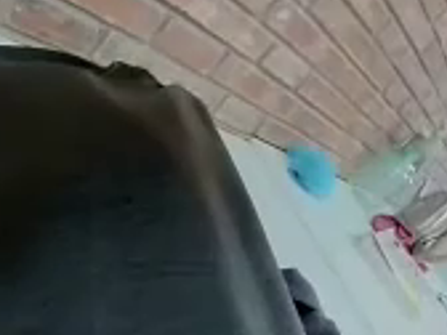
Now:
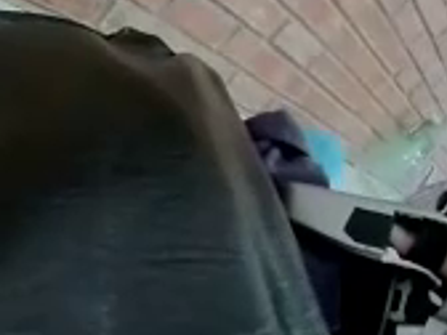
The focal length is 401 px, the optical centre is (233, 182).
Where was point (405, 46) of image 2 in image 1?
[391, 63]
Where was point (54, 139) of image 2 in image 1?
[52, 173]
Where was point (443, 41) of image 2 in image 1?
[428, 56]
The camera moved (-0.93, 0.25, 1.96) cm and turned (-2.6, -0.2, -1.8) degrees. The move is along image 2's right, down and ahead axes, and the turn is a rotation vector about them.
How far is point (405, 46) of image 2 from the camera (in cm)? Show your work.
In image 1: (391, 63)
Lens distortion: too large to triangulate
Depth ≈ 78.3 cm
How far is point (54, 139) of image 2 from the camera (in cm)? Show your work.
In image 1: (52, 173)
Lens distortion: too large to triangulate
Depth ≈ 14.6 cm
